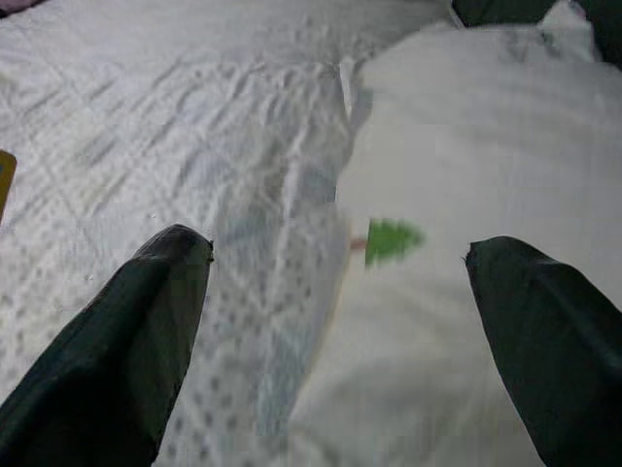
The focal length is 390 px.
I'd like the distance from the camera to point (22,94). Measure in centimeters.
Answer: 66.0 centimeters or so.
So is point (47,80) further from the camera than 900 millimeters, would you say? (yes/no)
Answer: No
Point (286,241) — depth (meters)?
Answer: The depth is 0.445 meters.
